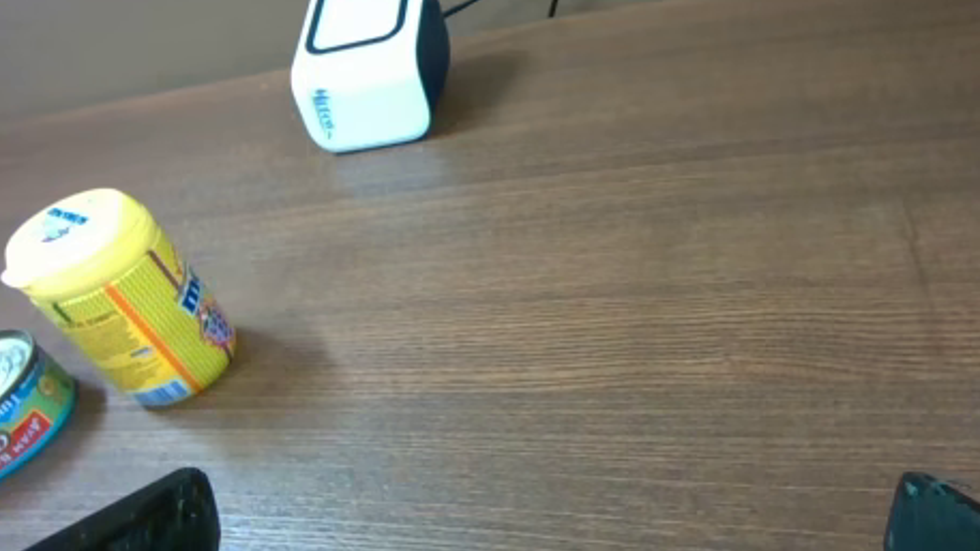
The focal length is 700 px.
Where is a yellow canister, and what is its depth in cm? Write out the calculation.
Location: (99, 271)
Endpoints: (39, 213), (215, 376)
Size in the image = sqrt((215 - 39)^2 + (376 - 213)^2) = 240 px
Physical size ≈ 10.0 cm
Distance = focal length * physical size / size in the image = 700 * 10.0 / 240 = 29.2 cm
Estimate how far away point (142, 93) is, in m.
0.703
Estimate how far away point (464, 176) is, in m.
0.418
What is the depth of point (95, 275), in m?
0.275
